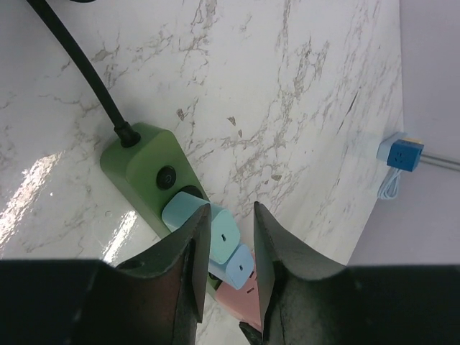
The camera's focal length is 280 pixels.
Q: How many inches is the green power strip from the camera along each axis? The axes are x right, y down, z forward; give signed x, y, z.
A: (-2.1, -0.1, 7.2)
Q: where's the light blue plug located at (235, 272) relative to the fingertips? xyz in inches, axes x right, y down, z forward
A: (0.1, 2.3, 2.8)
